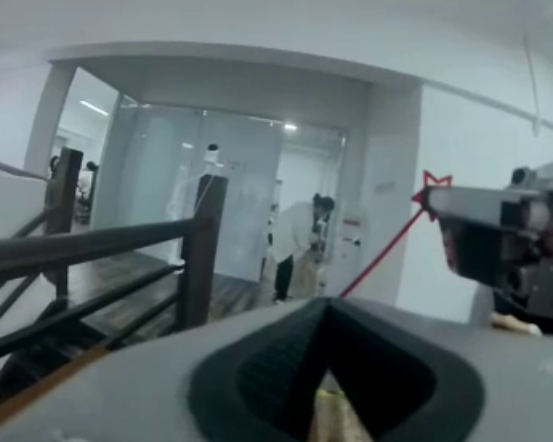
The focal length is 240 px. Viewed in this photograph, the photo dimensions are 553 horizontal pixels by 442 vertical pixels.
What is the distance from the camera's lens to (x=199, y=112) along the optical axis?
11.946 ft

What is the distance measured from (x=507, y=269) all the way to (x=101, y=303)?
3.443 feet

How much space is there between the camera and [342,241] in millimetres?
2839

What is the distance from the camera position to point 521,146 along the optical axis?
1.284 m

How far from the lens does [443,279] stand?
4.839 ft

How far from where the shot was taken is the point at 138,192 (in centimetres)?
388.3

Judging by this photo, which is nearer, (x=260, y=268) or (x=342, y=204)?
(x=342, y=204)

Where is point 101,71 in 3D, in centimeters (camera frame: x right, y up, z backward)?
(-248.7, 192.0, -262.8)

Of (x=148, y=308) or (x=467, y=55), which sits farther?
(x=148, y=308)

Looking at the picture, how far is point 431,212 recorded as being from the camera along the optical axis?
0.186 metres

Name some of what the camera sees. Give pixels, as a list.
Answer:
- star stick [387,250]

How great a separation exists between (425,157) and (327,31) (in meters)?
1.152

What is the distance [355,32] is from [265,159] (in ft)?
8.007

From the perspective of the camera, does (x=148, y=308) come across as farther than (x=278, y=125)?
No

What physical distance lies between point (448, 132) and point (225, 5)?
6.392 ft

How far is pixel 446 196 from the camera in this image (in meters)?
0.174

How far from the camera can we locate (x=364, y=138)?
3426 mm

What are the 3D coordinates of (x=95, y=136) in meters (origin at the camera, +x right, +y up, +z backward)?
(-5.020, 2.082, -5.708)
